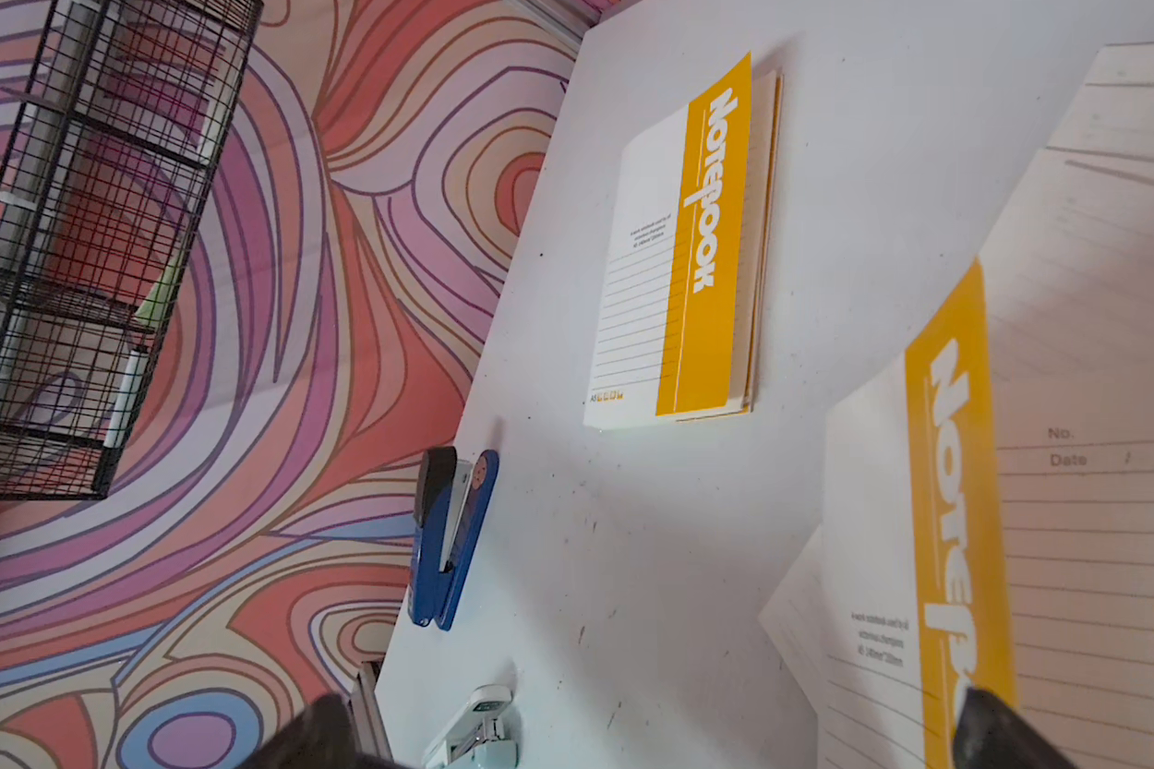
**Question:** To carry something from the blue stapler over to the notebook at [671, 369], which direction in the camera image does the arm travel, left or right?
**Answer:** right

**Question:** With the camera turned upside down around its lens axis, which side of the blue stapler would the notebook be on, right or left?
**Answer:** left

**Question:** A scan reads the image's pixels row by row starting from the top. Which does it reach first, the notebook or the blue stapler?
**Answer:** the notebook

